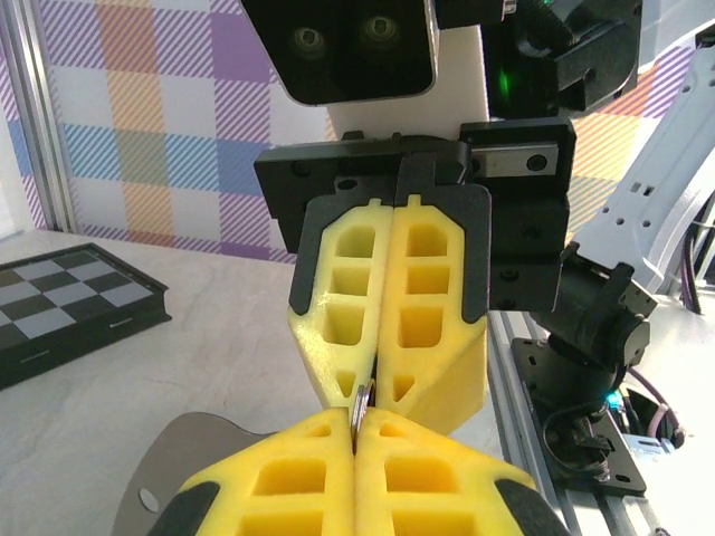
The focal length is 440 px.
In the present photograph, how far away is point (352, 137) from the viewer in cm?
15.1

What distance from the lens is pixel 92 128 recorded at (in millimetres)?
717

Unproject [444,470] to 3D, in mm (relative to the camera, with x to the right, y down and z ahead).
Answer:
(15, 33, 71)

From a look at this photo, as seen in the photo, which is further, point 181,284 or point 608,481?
point 181,284

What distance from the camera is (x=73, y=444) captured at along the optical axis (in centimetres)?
33.9

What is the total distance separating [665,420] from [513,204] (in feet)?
1.311

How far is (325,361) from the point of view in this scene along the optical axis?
0.342 feet

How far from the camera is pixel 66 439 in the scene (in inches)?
13.54

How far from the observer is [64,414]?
365 millimetres

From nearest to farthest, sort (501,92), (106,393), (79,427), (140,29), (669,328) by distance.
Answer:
(501,92)
(79,427)
(106,393)
(669,328)
(140,29)

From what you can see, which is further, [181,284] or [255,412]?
[181,284]

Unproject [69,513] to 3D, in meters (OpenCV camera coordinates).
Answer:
(-0.188, 0.163, 0.290)

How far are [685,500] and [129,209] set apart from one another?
0.831 metres

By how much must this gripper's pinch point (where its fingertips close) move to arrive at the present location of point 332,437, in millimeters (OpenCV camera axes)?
(-4, -5, -15)

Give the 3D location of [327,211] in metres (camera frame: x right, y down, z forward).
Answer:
(-0.007, -0.017, 0.126)

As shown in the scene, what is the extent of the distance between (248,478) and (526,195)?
11.9cm

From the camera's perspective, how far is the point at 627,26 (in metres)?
0.199

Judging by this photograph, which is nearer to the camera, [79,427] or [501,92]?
[501,92]

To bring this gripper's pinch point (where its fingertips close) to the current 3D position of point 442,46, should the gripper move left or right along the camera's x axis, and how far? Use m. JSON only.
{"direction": "right", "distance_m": 0.024}

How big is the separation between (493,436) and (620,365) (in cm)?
12.0

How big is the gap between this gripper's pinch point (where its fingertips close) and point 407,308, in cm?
3.1

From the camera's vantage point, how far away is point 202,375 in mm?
425

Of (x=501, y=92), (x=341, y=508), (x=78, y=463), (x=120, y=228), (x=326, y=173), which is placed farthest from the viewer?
(x=120, y=228)

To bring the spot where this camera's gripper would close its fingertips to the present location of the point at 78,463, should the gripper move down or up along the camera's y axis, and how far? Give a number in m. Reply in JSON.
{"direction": "down", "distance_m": 0.110}

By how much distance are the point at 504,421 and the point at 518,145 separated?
0.333 metres

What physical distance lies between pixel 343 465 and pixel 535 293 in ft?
0.368

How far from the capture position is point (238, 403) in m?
0.395
